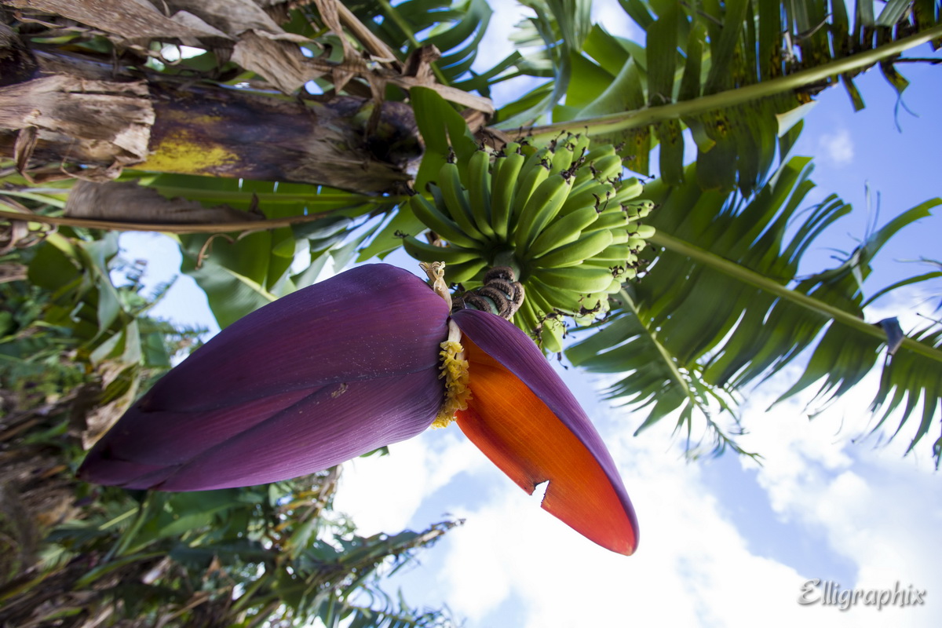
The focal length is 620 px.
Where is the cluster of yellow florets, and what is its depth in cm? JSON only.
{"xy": [453, 382], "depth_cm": 50.9}
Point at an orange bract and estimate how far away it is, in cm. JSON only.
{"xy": [542, 452], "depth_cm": 51.0}
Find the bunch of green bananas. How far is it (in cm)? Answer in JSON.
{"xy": [537, 227], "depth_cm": 76.4}
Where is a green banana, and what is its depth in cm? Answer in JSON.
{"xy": [504, 192], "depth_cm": 76.4}
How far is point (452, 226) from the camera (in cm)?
80.6
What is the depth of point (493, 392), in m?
0.53
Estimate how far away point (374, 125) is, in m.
0.88
